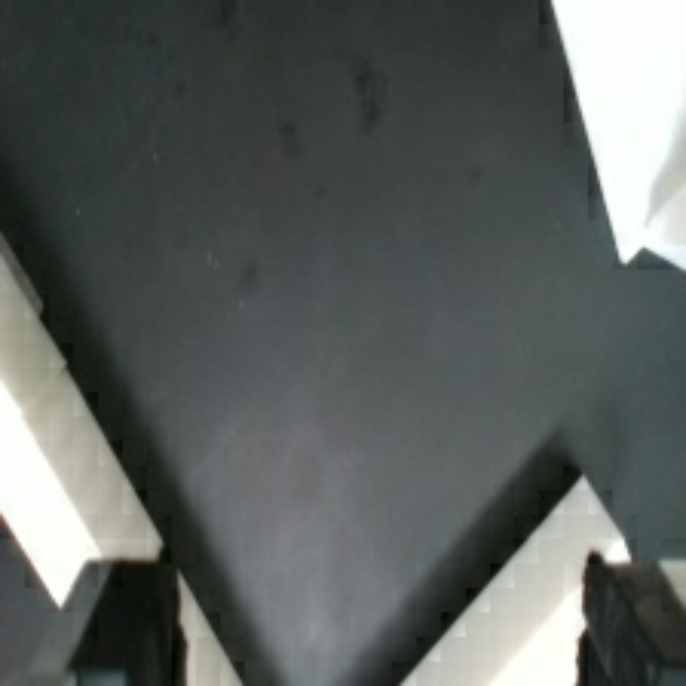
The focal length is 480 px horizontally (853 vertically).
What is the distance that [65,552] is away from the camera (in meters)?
0.170

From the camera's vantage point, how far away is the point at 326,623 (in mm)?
217

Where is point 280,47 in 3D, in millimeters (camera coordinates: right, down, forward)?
(-25, -59, 176)

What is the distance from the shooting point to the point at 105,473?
0.188 metres

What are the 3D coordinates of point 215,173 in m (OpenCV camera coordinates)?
(-0.050, -0.035, 0.182)

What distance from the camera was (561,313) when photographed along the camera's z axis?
0.198 meters

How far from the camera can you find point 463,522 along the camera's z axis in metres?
0.211

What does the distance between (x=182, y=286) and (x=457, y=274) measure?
0.109 m

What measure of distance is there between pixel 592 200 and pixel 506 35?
51 mm

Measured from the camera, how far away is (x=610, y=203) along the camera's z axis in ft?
0.620

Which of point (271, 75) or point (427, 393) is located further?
point (427, 393)

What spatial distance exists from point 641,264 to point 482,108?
76 mm

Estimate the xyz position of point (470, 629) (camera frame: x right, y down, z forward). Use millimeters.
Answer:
(53, 71, 211)

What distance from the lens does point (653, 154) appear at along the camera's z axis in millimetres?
187

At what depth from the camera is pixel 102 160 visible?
0.589ft

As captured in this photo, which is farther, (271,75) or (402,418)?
(402,418)

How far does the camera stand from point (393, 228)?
189 millimetres

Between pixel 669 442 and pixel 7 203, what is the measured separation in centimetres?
27.2

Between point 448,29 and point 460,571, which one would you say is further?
point 460,571

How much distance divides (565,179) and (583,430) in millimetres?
62

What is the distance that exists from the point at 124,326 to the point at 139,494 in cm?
4.1
